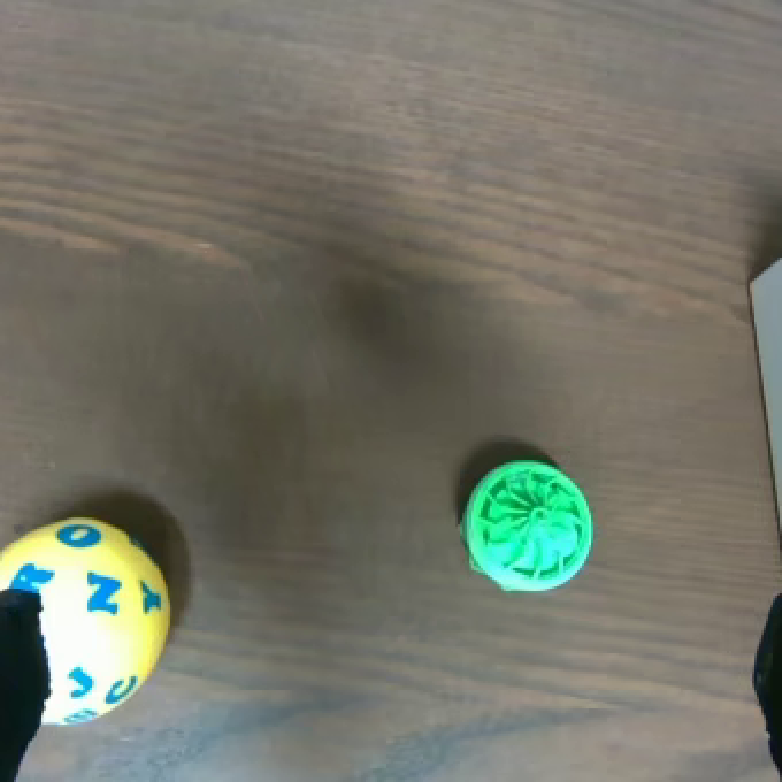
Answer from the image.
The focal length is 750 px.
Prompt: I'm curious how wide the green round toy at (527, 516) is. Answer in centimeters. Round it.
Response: 5 centimeters

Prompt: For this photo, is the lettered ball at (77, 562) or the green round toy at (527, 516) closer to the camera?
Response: the lettered ball

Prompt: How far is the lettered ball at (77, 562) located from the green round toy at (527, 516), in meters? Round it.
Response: 0.17 meters

